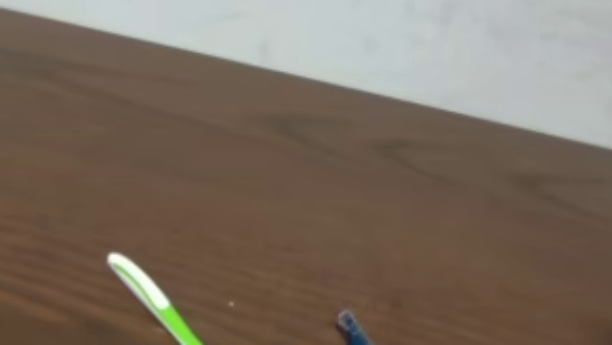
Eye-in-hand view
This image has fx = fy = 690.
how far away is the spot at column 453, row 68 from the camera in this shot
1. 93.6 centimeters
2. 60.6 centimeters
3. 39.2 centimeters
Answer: 2. 60.6 centimeters
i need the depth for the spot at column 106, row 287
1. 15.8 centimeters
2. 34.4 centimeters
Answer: 2. 34.4 centimeters
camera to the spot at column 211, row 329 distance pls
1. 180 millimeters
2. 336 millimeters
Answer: 2. 336 millimeters
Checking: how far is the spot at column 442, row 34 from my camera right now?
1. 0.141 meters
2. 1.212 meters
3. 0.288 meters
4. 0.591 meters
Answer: 4. 0.591 meters
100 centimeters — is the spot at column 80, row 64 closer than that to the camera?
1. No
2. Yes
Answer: 2. Yes
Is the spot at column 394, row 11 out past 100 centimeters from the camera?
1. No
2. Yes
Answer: 1. No
